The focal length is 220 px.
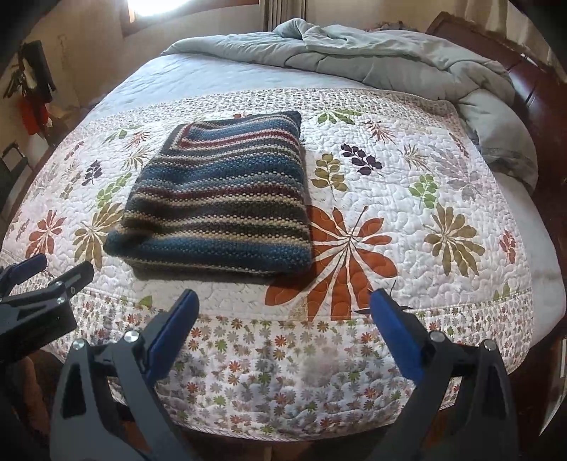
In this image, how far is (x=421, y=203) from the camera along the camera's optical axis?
0.298 meters

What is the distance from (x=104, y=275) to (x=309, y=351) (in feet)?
0.964

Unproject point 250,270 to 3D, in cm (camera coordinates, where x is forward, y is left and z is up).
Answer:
(21.2, 3.4, -3.7)

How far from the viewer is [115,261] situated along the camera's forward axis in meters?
0.240

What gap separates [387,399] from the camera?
0.166m

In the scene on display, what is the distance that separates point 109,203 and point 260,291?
0.317m

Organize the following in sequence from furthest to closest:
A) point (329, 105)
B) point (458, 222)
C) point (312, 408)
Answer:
point (329, 105)
point (458, 222)
point (312, 408)

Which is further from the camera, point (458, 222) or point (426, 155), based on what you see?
point (426, 155)

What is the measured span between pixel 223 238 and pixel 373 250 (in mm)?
181

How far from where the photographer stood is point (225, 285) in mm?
235

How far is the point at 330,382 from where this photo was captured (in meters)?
0.182

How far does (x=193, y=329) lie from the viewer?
206mm

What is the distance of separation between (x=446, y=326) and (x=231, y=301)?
0.271 meters

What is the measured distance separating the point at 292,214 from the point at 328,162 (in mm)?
166

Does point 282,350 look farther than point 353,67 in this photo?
No

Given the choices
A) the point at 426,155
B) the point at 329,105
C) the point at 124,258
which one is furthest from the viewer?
the point at 329,105

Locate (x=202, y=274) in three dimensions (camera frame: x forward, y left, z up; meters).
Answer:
(0.239, 0.097, -0.049)

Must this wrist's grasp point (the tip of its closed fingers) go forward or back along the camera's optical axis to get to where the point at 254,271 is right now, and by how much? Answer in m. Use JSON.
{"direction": "forward", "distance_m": 0.083}

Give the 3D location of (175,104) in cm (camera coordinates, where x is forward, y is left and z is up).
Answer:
(54.7, 35.3, 41.3)

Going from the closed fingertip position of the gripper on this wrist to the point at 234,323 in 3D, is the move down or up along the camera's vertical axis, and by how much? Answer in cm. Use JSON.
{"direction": "down", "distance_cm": 6.0}

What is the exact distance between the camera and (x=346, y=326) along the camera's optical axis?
217mm

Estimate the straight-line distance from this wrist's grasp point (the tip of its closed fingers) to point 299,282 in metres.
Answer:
0.111

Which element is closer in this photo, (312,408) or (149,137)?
(312,408)

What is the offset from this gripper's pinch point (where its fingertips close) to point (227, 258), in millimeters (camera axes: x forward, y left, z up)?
(80, 58, 11)

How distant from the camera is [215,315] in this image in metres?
0.217

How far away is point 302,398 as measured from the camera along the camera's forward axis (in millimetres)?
172

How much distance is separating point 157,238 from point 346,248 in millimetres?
224
